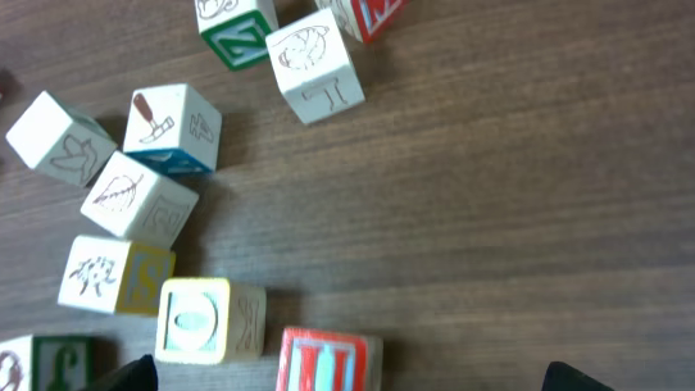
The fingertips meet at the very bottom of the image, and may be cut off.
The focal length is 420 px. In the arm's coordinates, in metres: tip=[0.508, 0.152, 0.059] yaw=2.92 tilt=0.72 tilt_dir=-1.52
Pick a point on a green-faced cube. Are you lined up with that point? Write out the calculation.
Green-faced cube: pixel (32, 369)
Going straight down, the gripper lands at: (383, 368)
Error right in the image: about -0.144 m
Error up in the image: about -0.004 m
Image right, in the arm's axes = (cos(yaw), sin(yaw)) = (cos(2.92), sin(2.92)) = (-0.976, 0.220)
Image up, in the arm's axes = (-sin(yaw), cos(yaw)) = (-0.220, -0.976)
Move = error right * image right + error up * image up = -0.144 * (-0.976, 0.220) + (-0.004) * (-0.220, -0.976) = (0.141, -0.028) m
Goal = tip + move = (0.508, 0.152) + (0.141, -0.028) = (0.649, 0.124) m
Distance to move = sqrt(0.141^2 + (-0.028)^2) = 0.144 m
Lined up (within 0.02 m)? 0.144 >= 0.02, so no
